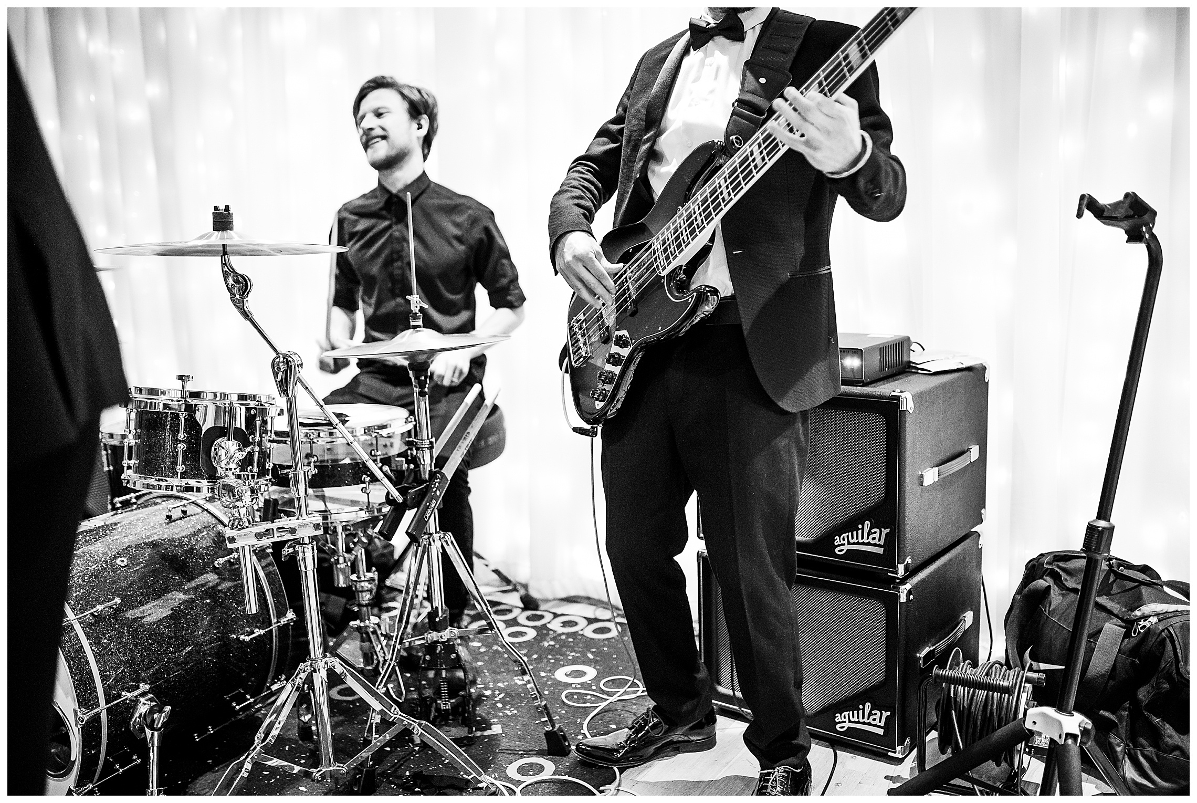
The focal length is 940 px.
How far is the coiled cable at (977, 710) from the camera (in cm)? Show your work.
Endpoints: (998, 662), (998, 766)
True size ≈ 20.5 cm
Size in pixels = 766 - 662 = 104 px
Depth = focal length * true size / size in pixels = 940 * 20.5 / 104 = 185.3 cm
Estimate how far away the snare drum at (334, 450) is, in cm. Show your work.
Endpoints: (272, 451), (408, 446)
True size ≈ 31.5 cm
Size in pixels = sqrt((408 - 272)^2 + (451 - 446)^2) = 136 px
Depth = focal length * true size / size in pixels = 940 * 31.5 / 136 = 217.7 cm
